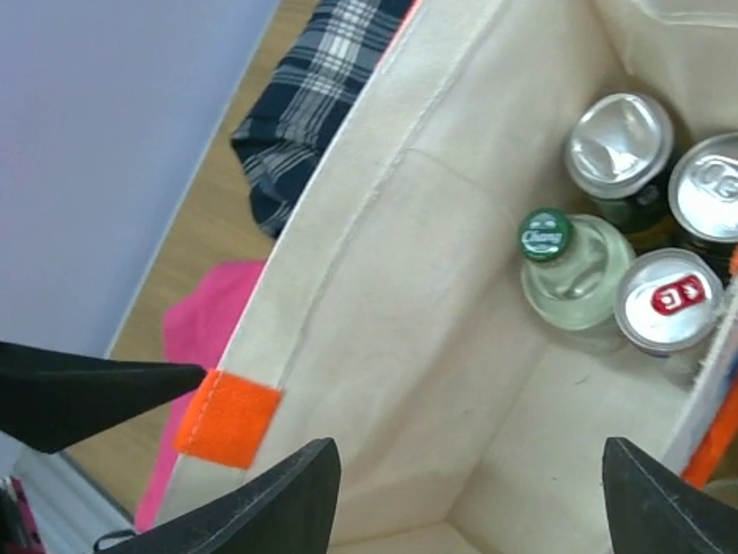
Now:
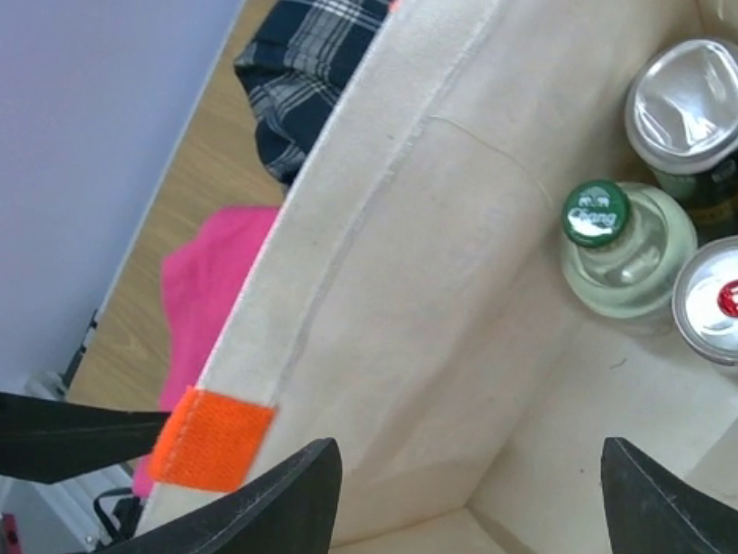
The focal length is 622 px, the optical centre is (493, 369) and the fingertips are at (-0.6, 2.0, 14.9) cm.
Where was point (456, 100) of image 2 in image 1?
[428, 135]
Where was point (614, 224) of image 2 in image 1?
[560, 242]
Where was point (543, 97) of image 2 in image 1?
[499, 135]
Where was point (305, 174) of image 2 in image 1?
[308, 191]
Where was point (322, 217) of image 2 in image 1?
[322, 226]
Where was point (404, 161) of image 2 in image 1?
[388, 183]
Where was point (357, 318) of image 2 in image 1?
[351, 316]
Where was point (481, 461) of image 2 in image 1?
[459, 475]
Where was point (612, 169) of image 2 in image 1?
[560, 203]
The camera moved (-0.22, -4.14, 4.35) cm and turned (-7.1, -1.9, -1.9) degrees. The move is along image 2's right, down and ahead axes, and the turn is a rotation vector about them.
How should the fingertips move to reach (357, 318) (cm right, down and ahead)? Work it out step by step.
In image 1: (351, 316)
Lens distortion: small
Corrected for the turn = (351, 316) rotated by (7.1, 1.9, 1.9) degrees = (373, 233)
Shift in y = 233 - 318 = -85 px
Pixels from centre = 233 - 369 = -136 px
Depth = (focal length * move down - pixels from centre * move ahead) / shift = (622 * (-4.14) - (-136) * 4.35) / (-85) = (-2575.08 - (-591.6)) / (-85) = -1983.48 / (-85) = 23.3 cm
Right of the camera = (x - centre x) * depth / focal length = (357 - 493) * 23.3 / 622 = -5.1 cm
Down from the camera = (y - centre y) * depth / focal length = (318 - 369) * 23.3 / 622 = -1.9 cm
Offset = (right, down, depth) - fingertips = (-5.1, -1.9, 23.3) - (-0.6, 2.0, 14.9) = (-4.5, -3.9, 8.4) cm
If I closed now, would that point be between the fingertips? no
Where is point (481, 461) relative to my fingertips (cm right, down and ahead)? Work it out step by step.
In image 1: (459, 475)
Lens distortion: small
Corrected for the turn = (459, 475) rotated by (7.1, 1.9, 1.9) degrees = (478, 396)
Shift in y = 396 - 461 = -65 px
Pixels from centre = 396 - 369 = 27 px
Depth = (focal length * move down - pixels from centre * move ahead) / shift = (622 * (-4.14) - 27 * 4.35) / (-65) = (-2575.08 - 117.45) / (-65) = -2692.53 / (-65) = 41.4 cm
Right of the camera = (x - centre x) * depth / focal length = (481 - 493) * 41.4 / 622 = -0.8 cm
Down from the camera = (y - centre y) * depth / focal length = (461 - 369) * 41.4 / 622 = 6.1 cm
Offset = (right, down, depth) - fingertips = (-0.8, 6.1, 41.4) - (-0.6, 2.0, 14.9) = (-0.2, 4.1, 26.5) cm
If I closed now, would that point be between the fingertips? no
